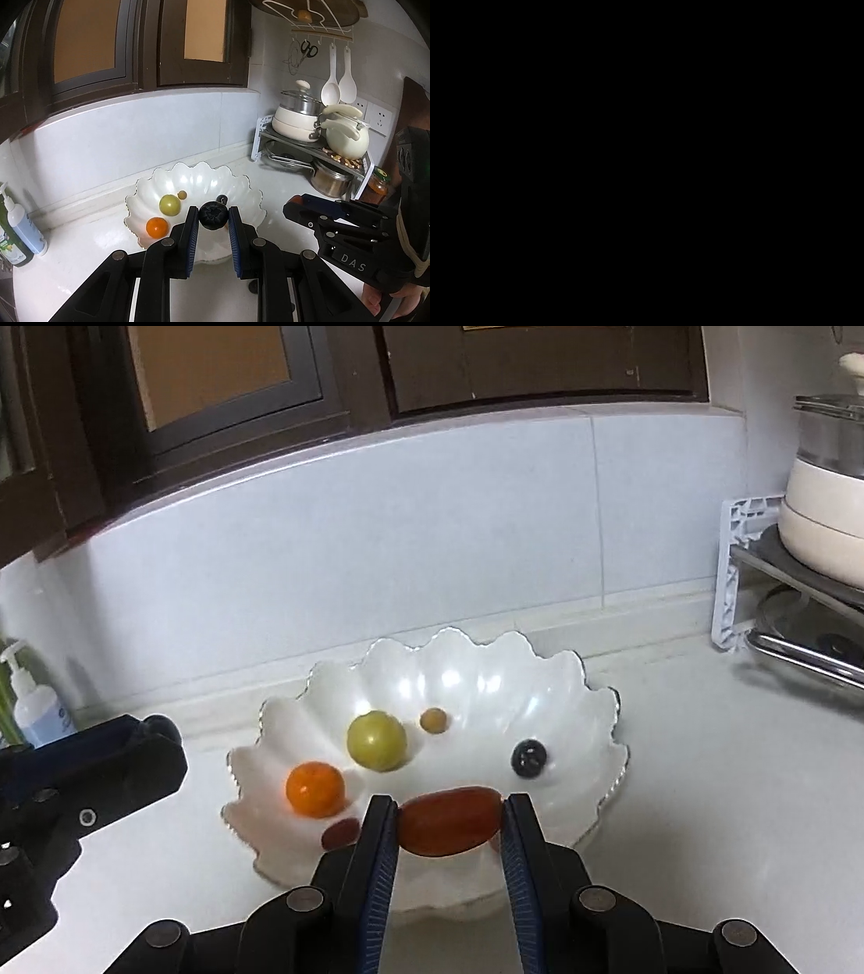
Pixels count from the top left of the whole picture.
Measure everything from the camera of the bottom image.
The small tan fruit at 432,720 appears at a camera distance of 41.2 centimeters.
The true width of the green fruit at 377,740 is 4.9 centimeters.
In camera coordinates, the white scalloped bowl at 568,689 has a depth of 36.6 centimeters.
